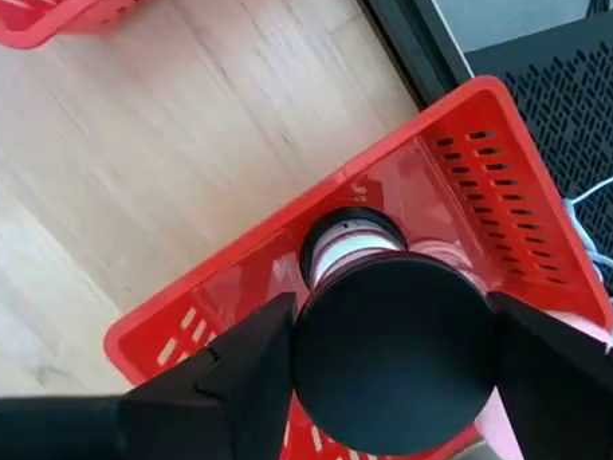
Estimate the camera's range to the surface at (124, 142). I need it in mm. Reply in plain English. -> From the lens, the surface at (124, 142) is about 187 mm away.
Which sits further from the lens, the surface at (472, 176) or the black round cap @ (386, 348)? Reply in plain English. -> Checking the black round cap @ (386, 348) against the surface at (472, 176), the farther from the camera turns out to be the surface at (472, 176).
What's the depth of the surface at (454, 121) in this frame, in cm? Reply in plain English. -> The surface at (454, 121) lies at roughly 16.3 cm from the camera.
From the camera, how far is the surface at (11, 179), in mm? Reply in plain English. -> Looking through the camera, the surface at (11, 179) is about 185 mm away.
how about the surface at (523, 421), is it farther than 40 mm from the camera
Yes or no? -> Yes
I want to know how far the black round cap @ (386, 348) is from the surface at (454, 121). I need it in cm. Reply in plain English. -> Straight-line distance, the black round cap @ (386, 348) to the surface at (454, 121): 10.2 cm.
